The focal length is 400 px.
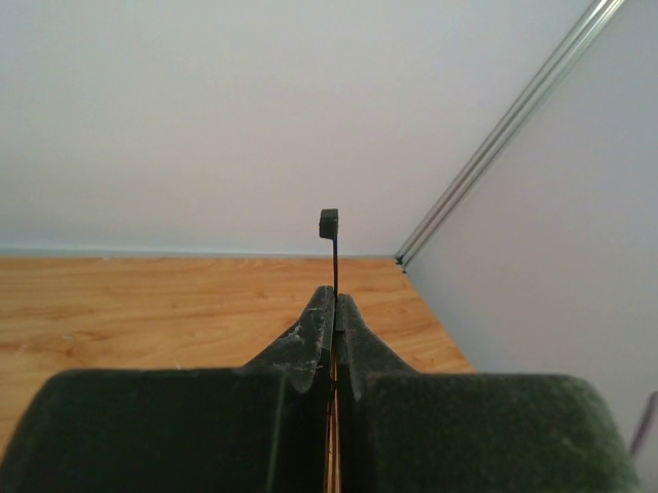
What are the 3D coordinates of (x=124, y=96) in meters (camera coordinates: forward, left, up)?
(0.457, 0.242, 0.177)

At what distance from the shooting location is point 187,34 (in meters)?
0.442

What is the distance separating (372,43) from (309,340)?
564 mm

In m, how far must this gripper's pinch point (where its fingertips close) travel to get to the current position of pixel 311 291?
0.600

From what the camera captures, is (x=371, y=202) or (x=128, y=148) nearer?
(x=128, y=148)

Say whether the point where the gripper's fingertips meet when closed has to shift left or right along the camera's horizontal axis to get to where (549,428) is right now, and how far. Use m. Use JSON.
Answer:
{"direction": "right", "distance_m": 0.017}

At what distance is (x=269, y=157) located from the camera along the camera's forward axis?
0.617m

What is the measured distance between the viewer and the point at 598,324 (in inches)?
27.74

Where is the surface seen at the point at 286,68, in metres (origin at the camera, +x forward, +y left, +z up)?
(0.526, 0.065, 0.240)

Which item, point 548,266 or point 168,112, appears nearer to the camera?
point 168,112

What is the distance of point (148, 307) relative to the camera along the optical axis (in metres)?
0.550

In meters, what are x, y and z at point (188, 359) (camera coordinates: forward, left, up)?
(0.522, 0.192, -0.143)

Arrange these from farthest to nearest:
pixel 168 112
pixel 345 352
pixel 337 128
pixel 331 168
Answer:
pixel 331 168
pixel 337 128
pixel 168 112
pixel 345 352

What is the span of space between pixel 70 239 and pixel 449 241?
0.747m

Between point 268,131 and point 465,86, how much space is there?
37.2 cm

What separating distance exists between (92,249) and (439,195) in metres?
0.699

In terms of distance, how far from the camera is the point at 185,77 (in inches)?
18.67

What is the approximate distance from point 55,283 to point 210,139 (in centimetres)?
27.3

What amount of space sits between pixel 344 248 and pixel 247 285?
0.282 metres

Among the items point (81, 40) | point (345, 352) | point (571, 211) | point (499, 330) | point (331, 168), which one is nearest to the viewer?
point (345, 352)

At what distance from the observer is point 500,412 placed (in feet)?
0.104

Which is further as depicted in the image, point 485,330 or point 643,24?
point 485,330

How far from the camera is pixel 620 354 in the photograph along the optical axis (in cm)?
67.9

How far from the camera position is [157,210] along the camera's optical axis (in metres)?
0.587

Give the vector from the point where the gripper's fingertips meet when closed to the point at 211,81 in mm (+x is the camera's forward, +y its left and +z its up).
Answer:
(342, 152, 226)

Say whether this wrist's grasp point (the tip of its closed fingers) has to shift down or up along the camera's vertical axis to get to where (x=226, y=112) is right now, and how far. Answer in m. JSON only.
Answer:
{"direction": "up", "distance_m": 0.201}

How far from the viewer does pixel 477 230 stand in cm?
89.0
